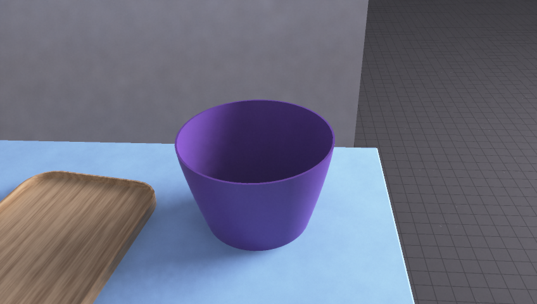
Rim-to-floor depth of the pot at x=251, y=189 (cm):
11.9 cm
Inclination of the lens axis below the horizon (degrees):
34 degrees
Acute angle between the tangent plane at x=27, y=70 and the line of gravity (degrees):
0 degrees
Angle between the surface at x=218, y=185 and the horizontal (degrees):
83 degrees
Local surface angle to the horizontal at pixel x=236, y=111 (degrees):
83 degrees
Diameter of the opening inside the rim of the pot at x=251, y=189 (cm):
18.4 cm
